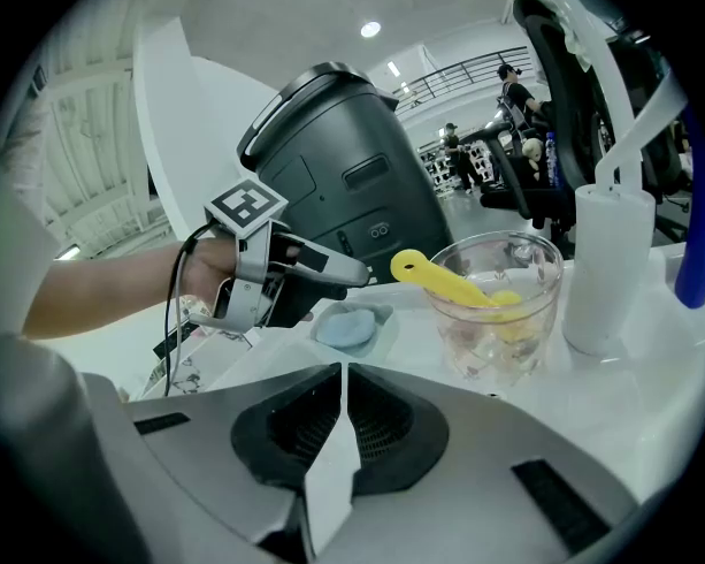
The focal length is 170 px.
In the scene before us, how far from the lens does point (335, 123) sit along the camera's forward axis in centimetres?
36.4

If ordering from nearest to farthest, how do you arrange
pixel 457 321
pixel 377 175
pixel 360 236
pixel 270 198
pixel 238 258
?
pixel 457 321, pixel 238 258, pixel 270 198, pixel 377 175, pixel 360 236

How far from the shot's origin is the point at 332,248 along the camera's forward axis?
0.56 metres

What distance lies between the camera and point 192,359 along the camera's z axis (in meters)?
0.41

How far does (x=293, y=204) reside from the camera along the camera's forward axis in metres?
0.53

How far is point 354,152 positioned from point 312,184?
15.6cm

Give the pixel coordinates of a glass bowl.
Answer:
(496, 312)

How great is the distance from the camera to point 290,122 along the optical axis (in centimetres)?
38.5

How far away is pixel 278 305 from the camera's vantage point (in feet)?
0.62

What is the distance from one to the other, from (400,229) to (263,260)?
398 mm

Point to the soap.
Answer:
(349, 328)

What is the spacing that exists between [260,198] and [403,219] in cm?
38.0

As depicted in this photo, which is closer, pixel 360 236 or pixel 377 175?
pixel 377 175

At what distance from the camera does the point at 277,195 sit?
161 millimetres

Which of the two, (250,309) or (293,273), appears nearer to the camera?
(250,309)

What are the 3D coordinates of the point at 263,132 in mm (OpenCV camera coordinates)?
(-268, -458, 398)

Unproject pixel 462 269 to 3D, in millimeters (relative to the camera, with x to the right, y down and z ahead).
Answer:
(96, -10, 138)

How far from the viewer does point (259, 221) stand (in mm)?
142

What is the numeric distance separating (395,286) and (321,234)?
0.38 m
